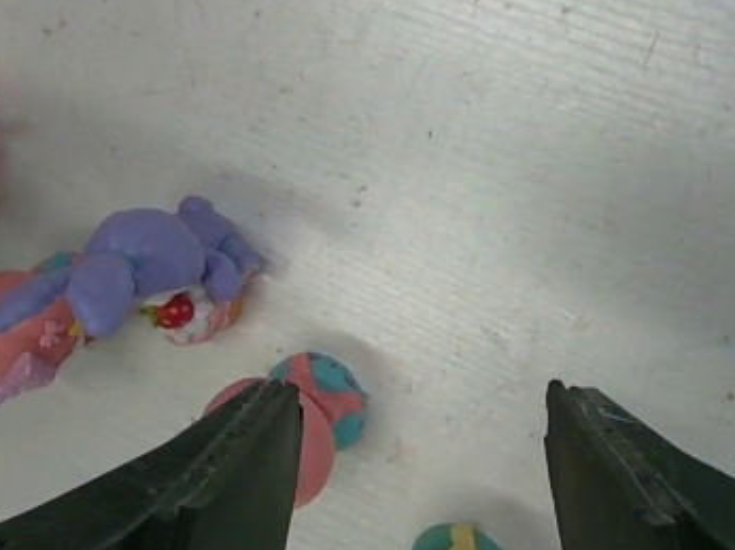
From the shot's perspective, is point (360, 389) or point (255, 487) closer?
point (255, 487)

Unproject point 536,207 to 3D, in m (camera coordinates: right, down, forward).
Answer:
(0.053, -0.021, 0.260)

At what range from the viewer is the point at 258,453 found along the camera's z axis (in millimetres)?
119

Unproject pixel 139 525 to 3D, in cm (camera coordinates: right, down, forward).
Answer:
(-2.1, 2.4, 8.1)

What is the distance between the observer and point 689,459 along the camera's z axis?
99mm

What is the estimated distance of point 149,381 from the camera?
31.7 cm

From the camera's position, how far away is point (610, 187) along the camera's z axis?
9.90 inches

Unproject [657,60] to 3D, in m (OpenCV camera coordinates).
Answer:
(0.086, -0.064, 0.241)

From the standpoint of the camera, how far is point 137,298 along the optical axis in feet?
0.822

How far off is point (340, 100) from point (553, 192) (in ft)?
0.248

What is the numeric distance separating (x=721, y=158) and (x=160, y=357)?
206 millimetres

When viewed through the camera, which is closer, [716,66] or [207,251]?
[716,66]

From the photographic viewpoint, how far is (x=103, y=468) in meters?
0.331

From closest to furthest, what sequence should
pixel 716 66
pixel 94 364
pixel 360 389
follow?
pixel 716 66 < pixel 360 389 < pixel 94 364

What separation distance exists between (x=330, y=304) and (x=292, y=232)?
0.028 meters

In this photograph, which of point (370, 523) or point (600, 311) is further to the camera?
point (370, 523)

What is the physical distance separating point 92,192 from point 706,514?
10.69 inches

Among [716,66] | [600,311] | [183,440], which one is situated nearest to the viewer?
[183,440]

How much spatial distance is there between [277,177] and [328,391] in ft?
0.244

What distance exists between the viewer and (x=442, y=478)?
28.6 centimetres

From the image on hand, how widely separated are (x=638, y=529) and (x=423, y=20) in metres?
0.205

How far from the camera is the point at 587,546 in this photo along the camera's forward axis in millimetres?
114

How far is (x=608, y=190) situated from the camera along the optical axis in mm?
252
